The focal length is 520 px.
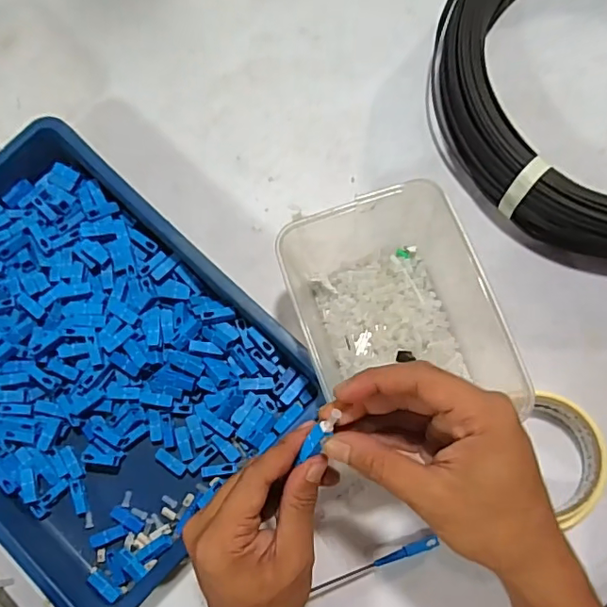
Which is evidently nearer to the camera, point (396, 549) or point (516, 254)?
point (396, 549)

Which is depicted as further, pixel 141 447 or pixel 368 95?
pixel 368 95

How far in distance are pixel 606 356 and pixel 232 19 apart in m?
0.42

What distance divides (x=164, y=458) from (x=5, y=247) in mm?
206

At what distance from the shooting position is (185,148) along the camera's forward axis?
46.5 centimetres

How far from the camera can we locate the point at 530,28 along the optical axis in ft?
1.55

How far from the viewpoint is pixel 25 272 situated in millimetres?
421

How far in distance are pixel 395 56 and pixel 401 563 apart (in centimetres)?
40.7

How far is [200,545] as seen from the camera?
0.830ft

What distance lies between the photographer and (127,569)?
34.9 centimetres

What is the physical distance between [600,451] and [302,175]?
308mm

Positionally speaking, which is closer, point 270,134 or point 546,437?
point 546,437

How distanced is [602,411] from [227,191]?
33.8 cm

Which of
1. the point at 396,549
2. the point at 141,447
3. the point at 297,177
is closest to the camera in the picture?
the point at 396,549

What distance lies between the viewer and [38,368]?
398mm

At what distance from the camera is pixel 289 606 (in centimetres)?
26.6

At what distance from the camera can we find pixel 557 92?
1.491 feet

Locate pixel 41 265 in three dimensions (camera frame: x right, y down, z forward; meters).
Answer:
(-0.200, -0.023, 0.421)

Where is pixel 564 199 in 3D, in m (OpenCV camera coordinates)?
(0.186, -0.069, 0.383)

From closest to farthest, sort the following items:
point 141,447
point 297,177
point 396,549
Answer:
point 396,549 → point 141,447 → point 297,177

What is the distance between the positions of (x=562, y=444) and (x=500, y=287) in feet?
0.41

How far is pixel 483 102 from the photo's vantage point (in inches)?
15.81

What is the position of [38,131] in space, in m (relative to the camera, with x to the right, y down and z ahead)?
(-0.202, -0.124, 0.439)
